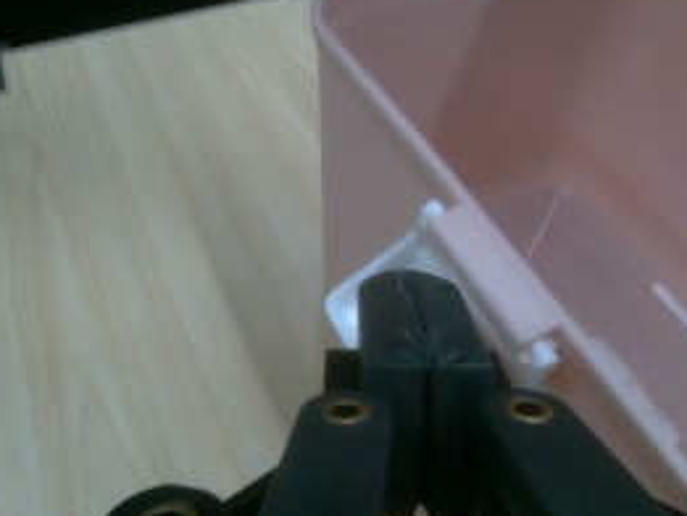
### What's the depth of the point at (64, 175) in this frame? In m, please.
0.289 metres

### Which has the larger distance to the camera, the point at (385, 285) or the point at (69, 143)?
the point at (69, 143)

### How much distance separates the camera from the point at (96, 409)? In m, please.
0.218 metres

